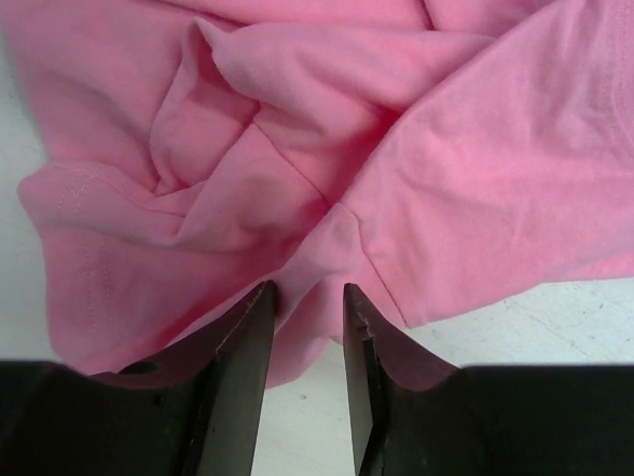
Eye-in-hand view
Q: Is the surface at x=348, y=350 further away from the camera than the surface at x=257, y=7?
A: Yes B: No
A: B
Q: which one closer to camera, the surface at x=187, y=376 or the surface at x=279, y=223?
A: the surface at x=187, y=376 B: the surface at x=279, y=223
A: A
Q: depth from camera for the surface at x=151, y=266
A: 6.7 inches B: 15.6 inches C: 10.2 inches D: 4.4 inches
A: A
Q: Where along the depth axis is the surface at x=436, y=253, counting from the camera?
A: 4.4 inches B: 7.0 inches
A: B
